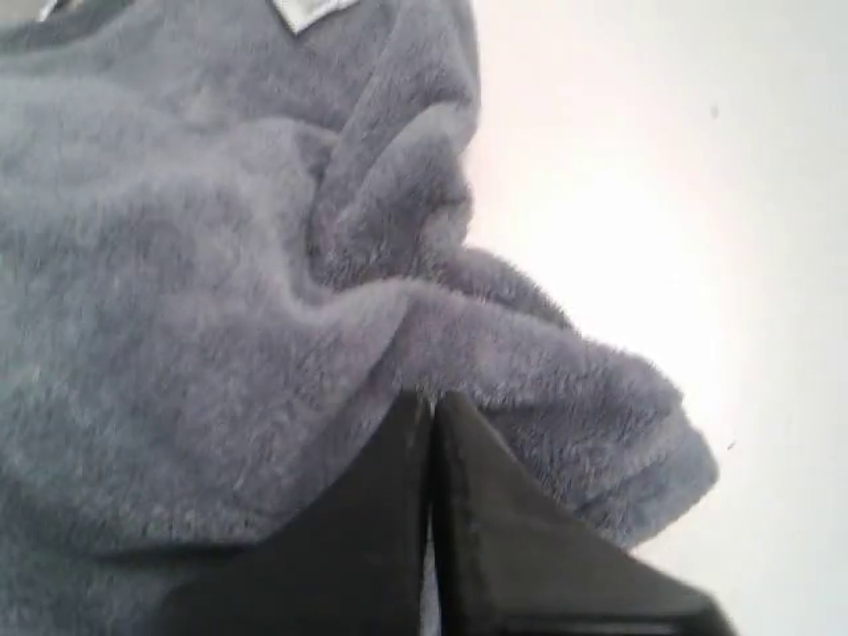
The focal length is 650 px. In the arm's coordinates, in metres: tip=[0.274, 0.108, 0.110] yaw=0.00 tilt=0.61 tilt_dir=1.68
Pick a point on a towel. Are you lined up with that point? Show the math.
Towel: at (237, 264)
Spot straight below the gripper: (442, 468)
Offset right in the image: about -0.053 m
Offset up in the image: about 0.052 m
Image right, in the arm's axes = (cos(yaw), sin(yaw)) = (cos(0.00), sin(0.00)) = (1.000, 0.000)
Image up, in the arm's axes = (-sin(yaw), cos(yaw)) = (0.000, 1.000)
Move = offset right * image right + offset up * image up = -0.053 * (1.000, 0.000) + 0.052 * (0.000, 1.000) = (-0.053, 0.052) m
New position = tip + move = (0.274, 0.108) + (-0.053, 0.052) = (0.221, 0.160) m
Length of the move = sqrt((-0.053)^2 + 0.052^2) = 0.074 m
Lined up (within 0.02 m)? 0.074 >= 0.02, so no
